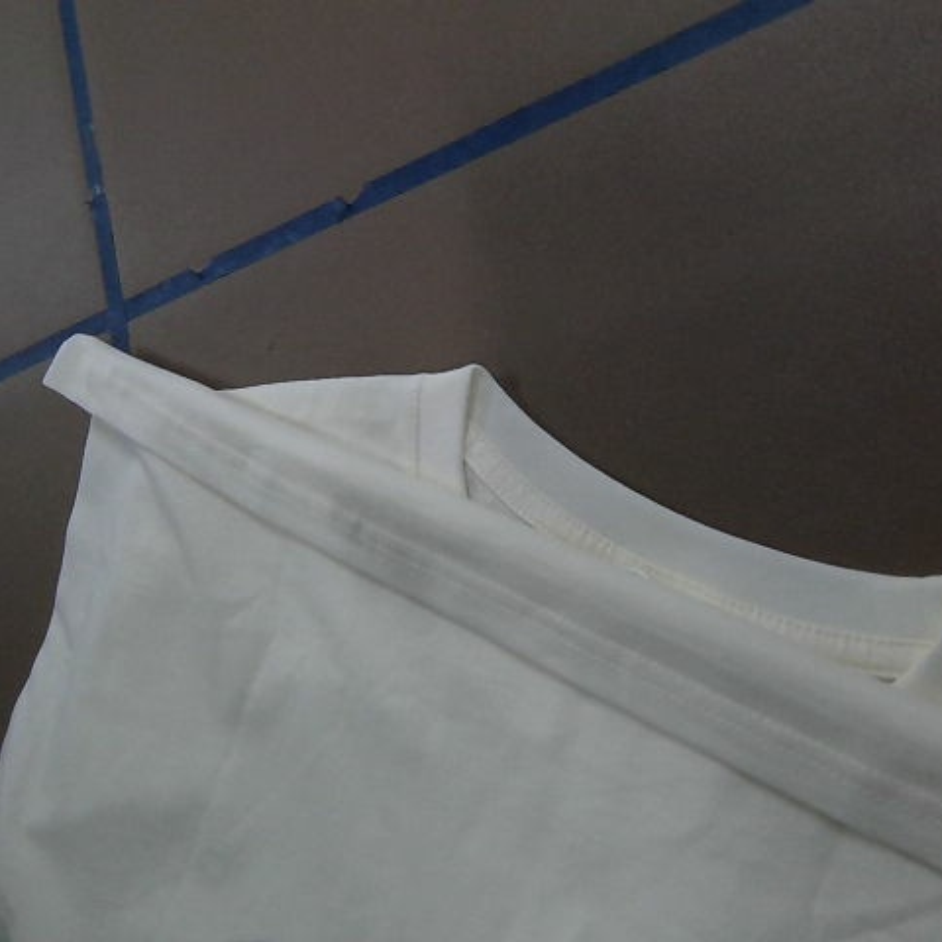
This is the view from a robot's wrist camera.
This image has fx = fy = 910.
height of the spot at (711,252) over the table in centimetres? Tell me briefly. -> The spot at (711,252) is 0.0cm above the table.
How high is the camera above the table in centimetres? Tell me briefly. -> The lens's height over the table is 28.3cm.
